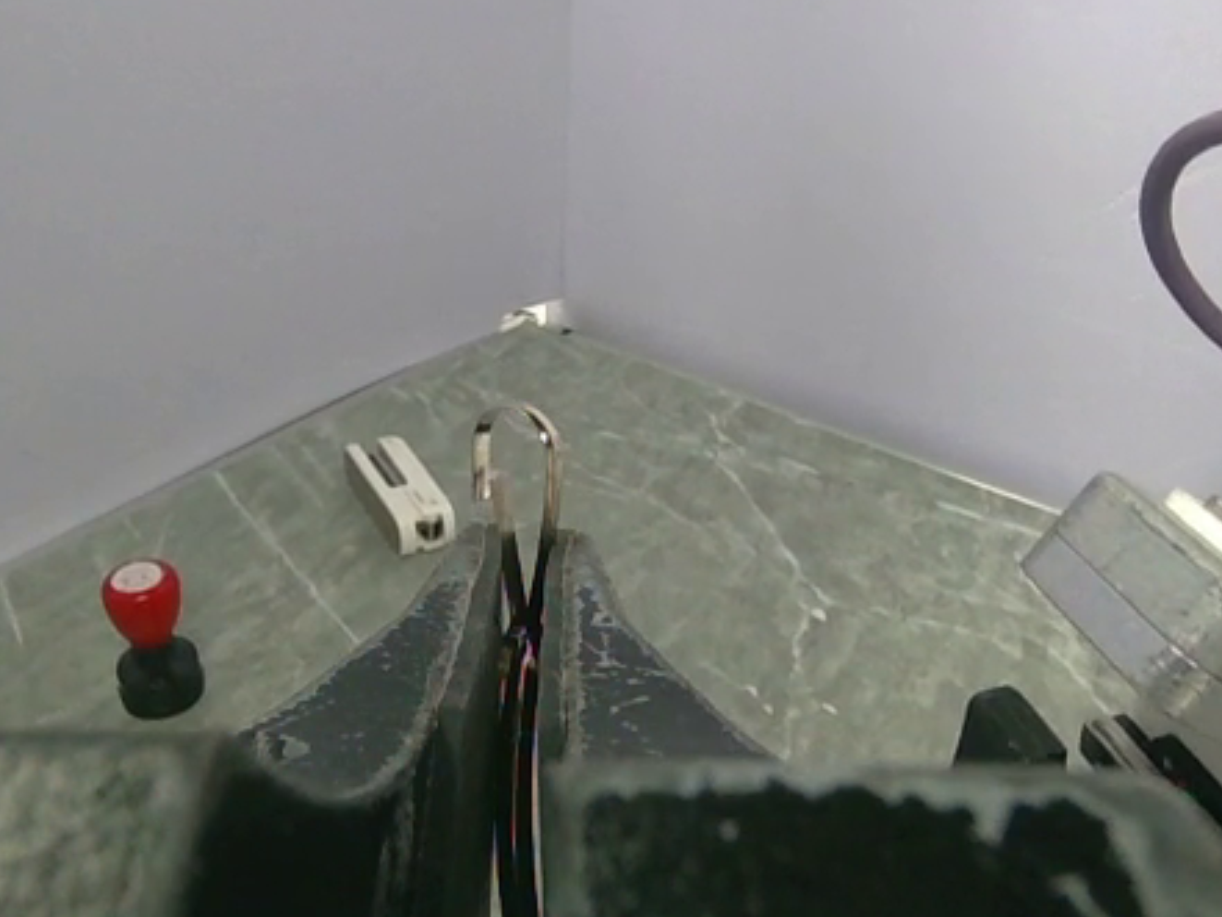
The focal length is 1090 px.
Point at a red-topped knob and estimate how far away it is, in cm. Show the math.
Pixel: (142, 594)
Edge pixels: (142, 561), (142, 649)
Apparent size = 649 − 561 = 88 px
Actual size ≈ 4.3 cm
Depth = focal length × actual size / apparent size = 1090 × 4.3 / 88 = 53.3 cm
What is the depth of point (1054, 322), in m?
0.730
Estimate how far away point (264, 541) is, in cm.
66.3
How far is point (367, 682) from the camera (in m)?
0.090
